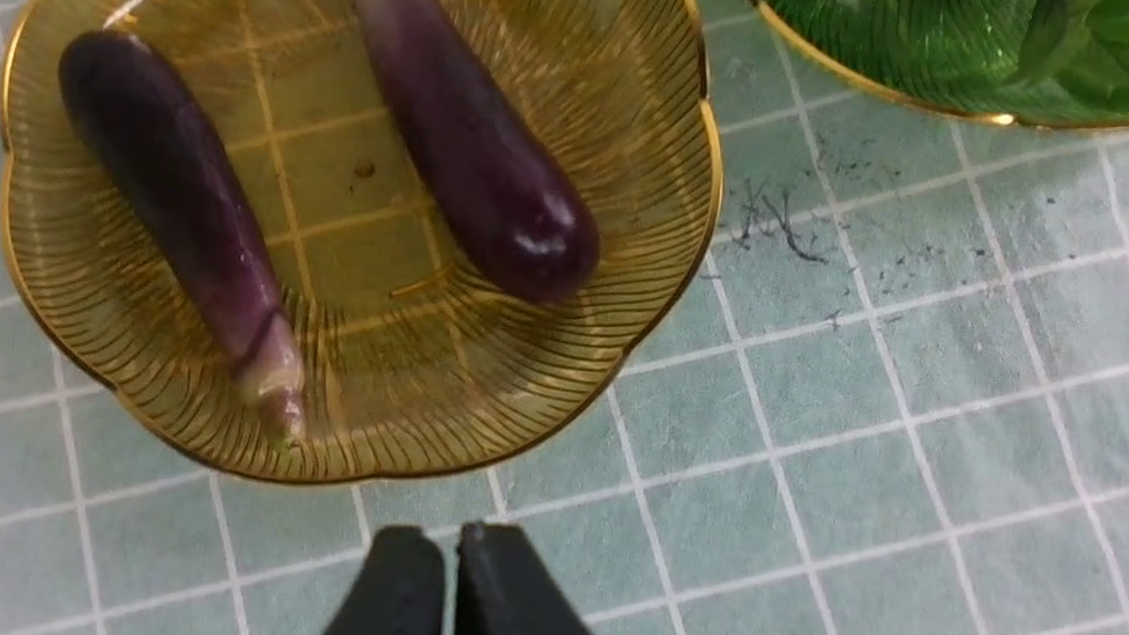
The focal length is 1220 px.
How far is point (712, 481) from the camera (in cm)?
41.8
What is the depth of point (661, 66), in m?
0.434
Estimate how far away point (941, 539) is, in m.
0.410
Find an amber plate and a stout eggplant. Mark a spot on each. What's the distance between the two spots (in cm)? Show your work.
Amber plate: pixel (455, 372), depth ≈ 42.9 cm
Stout eggplant: pixel (521, 223), depth ≈ 40.0 cm
Difference across the image ≈ 5.5 cm
Depth difference = 42.9 − 40.0 = 2.9 cm
Straight-line distance = √(difference across the image² + depth difference²) = √(5.5² + 2.9²) = 6.2 cm
